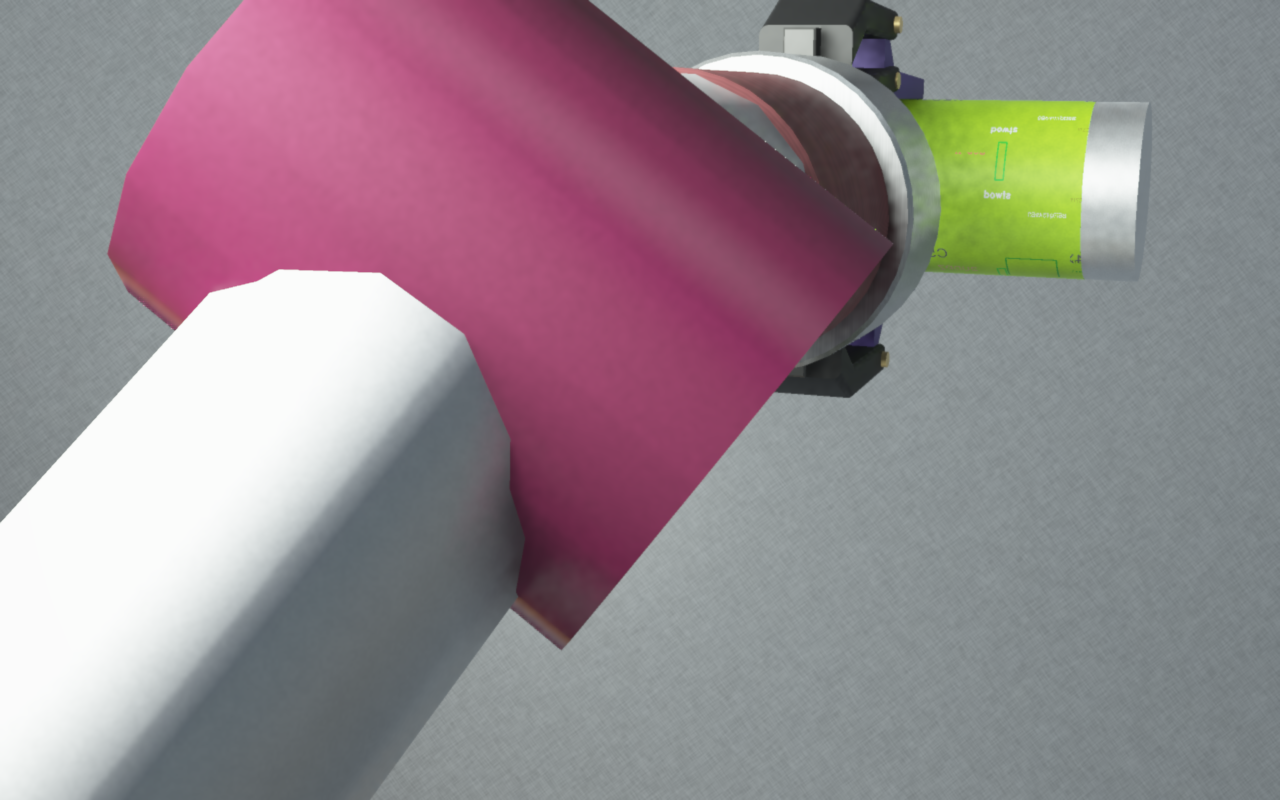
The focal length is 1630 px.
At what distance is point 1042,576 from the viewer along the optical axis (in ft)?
4.714

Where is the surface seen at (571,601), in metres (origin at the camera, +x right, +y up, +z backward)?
(-0.010, -0.028, -0.229)

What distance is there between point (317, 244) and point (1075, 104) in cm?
31.7

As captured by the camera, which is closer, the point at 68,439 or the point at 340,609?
the point at 340,609

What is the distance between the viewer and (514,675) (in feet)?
4.693

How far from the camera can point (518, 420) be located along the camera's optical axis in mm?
218

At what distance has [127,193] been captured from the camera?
22.7 cm

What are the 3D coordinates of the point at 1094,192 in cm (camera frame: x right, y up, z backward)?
(12.9, 5.9, -46.2)

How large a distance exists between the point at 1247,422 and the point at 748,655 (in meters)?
0.489

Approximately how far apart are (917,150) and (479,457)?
0.195 meters

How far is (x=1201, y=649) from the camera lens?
1.431 metres

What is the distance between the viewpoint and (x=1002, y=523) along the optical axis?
4.727 feet

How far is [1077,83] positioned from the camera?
1.473 metres

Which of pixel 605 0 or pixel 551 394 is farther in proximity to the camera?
pixel 605 0

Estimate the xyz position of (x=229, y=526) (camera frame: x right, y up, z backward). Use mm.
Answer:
(-51, -16, -202)

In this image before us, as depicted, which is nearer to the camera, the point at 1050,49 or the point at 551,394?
the point at 551,394

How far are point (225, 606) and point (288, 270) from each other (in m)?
0.049

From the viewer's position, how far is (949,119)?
19.00 inches

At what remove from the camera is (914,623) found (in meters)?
1.434

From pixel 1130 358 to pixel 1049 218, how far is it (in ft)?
3.395

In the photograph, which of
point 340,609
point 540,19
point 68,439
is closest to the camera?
point 340,609

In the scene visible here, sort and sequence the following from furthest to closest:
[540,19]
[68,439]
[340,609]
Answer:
1. [68,439]
2. [540,19]
3. [340,609]

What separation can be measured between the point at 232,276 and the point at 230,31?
0.033 m
